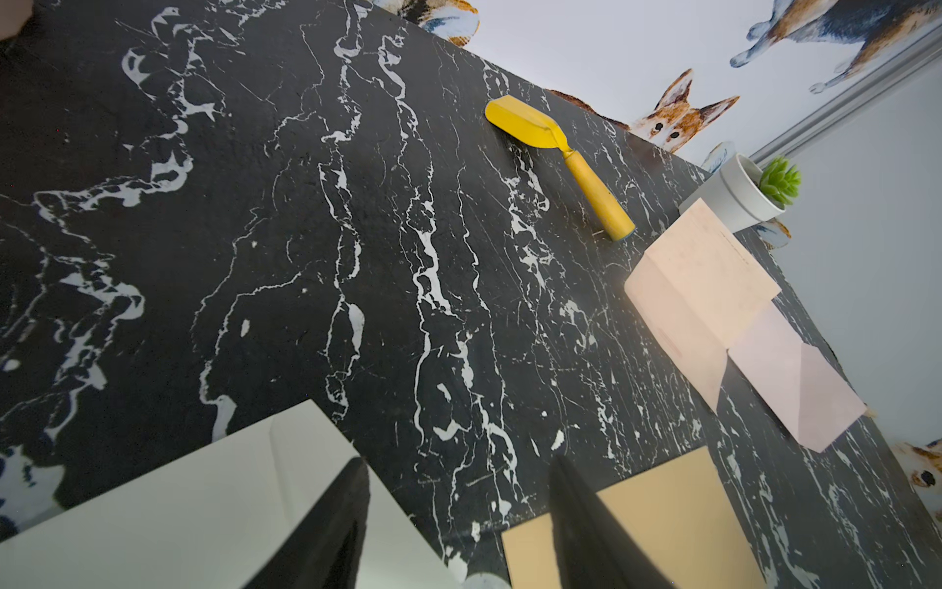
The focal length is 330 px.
Does nudging the yellow shovel on its left side, as the camera sees it, move it farther or closer, relative to the white envelope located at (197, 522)?
farther
If you read the image row by row starting at the bottom edge, which of the yellow shovel or the white envelope comes up first?
the white envelope
If an outpainting tool extended the scene outward past the white envelope, away from the yellow shovel, which border would grow, right or left?
left
If a depth map placed the yellow shovel at the distance where the white envelope really is, would the mapped distance for the yellow shovel be too high or too low?
too low
